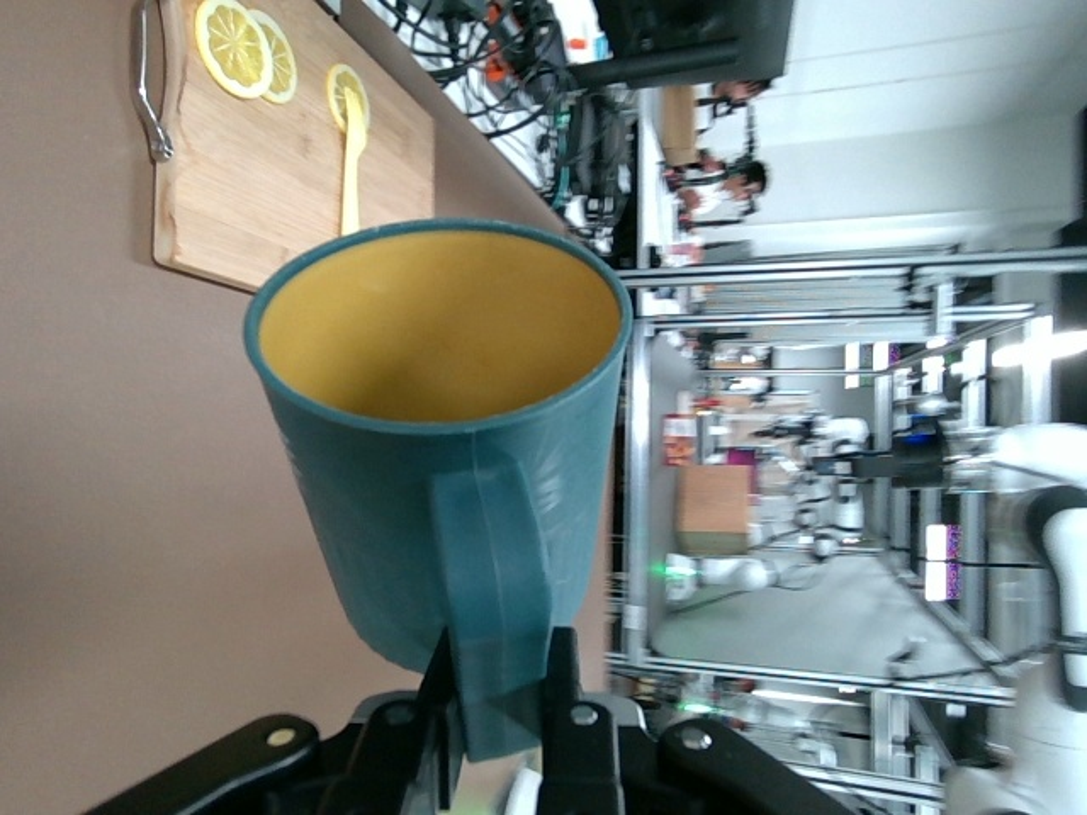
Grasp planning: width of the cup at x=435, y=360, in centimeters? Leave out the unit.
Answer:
6.4
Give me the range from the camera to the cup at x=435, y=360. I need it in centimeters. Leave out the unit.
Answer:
18.1
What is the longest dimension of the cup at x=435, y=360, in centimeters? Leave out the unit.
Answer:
11.0
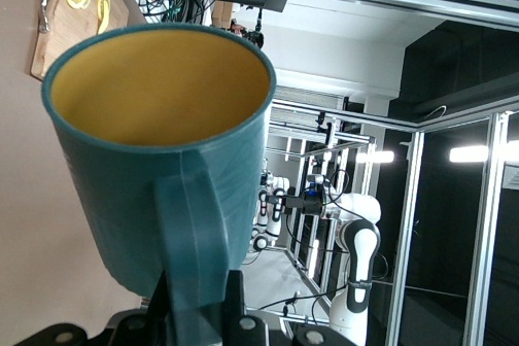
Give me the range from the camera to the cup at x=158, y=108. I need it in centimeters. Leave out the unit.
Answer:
18.2
